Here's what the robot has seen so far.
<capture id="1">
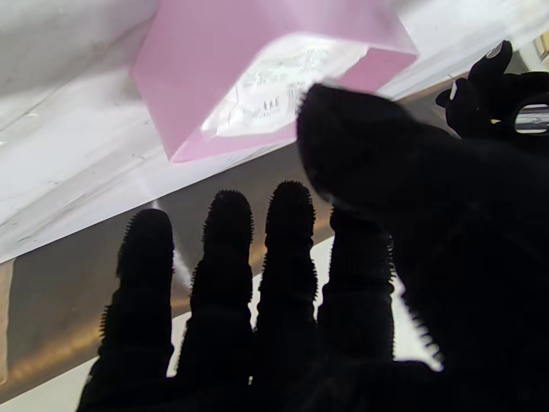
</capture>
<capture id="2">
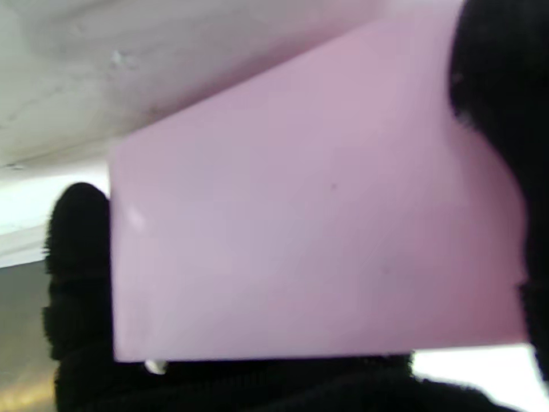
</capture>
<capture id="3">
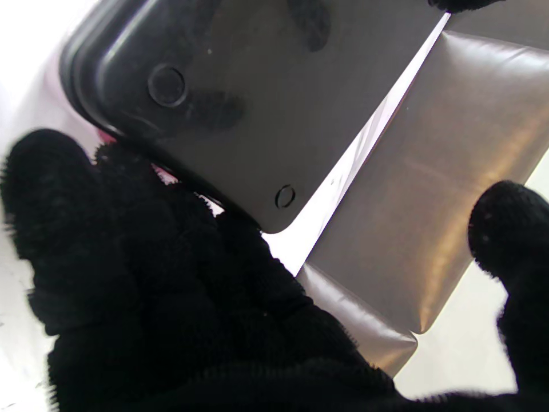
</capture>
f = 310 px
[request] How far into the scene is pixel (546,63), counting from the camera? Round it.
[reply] 37 cm
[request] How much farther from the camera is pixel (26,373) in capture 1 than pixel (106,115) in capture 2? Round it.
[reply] 29 cm
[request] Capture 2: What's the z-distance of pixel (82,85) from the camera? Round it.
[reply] 8 cm
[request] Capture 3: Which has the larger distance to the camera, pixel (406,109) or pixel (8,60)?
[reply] pixel (406,109)
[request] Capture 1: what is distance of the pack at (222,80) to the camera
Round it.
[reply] 13 cm
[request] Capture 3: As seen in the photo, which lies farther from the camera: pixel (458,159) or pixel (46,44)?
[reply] pixel (458,159)
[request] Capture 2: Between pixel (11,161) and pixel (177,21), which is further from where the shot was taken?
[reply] pixel (11,161)
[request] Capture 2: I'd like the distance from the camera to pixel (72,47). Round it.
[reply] 7 cm
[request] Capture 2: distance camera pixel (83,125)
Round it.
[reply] 10 cm
